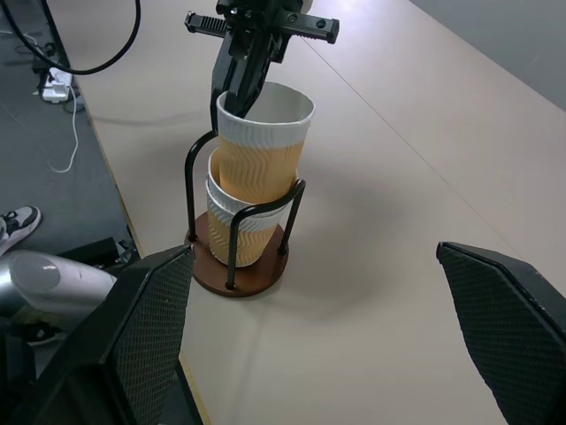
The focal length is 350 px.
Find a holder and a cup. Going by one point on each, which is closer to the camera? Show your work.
Holder: pixel (254, 278), depth ≈ 33.1 cm
Cup: pixel (260, 145), depth ≈ 22.2 cm
Depths: 22.2 < 33.1
Closer to the camera: cup
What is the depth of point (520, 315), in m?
0.07
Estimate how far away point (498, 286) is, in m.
0.08
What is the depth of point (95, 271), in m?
0.48
